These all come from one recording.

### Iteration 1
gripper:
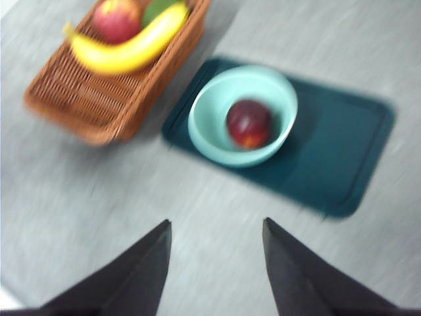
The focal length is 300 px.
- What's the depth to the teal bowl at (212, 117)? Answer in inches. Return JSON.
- {"estimate_in": 14.8}

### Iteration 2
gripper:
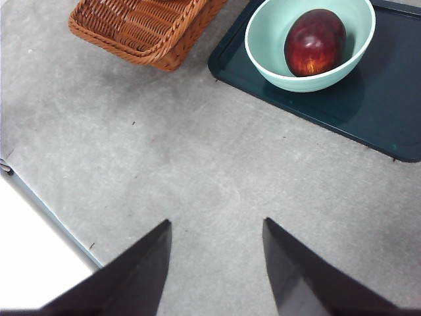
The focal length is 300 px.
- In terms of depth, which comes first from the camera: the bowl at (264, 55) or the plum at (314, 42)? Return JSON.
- {"estimate": "plum"}
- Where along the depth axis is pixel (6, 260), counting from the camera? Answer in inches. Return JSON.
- {"estimate_in": 14.7}

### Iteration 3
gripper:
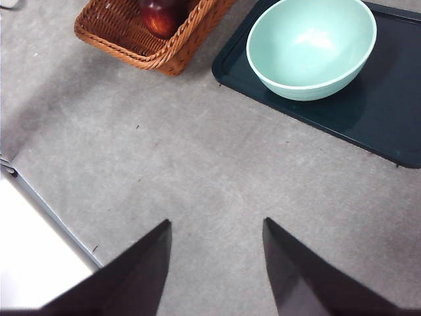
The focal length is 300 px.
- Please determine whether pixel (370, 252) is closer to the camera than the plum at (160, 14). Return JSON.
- {"estimate": true}

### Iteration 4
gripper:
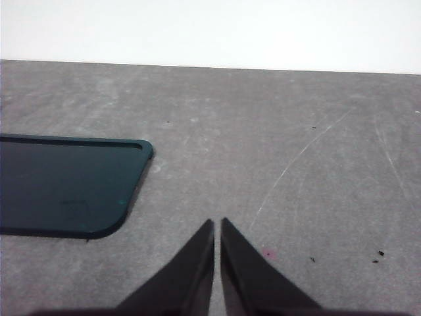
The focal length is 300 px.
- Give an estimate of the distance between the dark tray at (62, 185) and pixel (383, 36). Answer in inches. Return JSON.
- {"estimate_in": 26.3}
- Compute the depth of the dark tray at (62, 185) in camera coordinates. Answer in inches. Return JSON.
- {"estimate_in": 12.6}
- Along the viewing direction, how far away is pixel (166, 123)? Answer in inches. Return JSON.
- {"estimate_in": 17.8}
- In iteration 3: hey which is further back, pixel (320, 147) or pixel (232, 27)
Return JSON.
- {"estimate": "pixel (232, 27)"}
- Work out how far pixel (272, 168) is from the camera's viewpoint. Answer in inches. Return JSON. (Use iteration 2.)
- {"estimate_in": 12.1}
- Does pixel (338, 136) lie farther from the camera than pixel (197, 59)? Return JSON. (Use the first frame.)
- {"estimate": false}
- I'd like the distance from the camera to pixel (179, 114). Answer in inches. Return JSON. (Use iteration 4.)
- {"estimate_in": 18.8}
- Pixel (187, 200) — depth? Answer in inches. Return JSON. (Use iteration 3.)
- {"estimate_in": 12.9}
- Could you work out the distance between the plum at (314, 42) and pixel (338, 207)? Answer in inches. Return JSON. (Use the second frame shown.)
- {"estimate_in": 6.1}
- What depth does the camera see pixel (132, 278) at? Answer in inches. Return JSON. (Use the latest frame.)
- {"estimate_in": 9.1}
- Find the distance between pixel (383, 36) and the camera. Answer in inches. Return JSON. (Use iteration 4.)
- {"estimate_in": 24.8}
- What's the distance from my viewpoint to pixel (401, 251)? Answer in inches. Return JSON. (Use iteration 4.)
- {"estimate_in": 10.2}
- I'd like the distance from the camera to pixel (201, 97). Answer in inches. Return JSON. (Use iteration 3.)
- {"estimate_in": 14.8}
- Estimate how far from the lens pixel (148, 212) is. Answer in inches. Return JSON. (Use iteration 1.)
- {"estimate_in": 14.7}
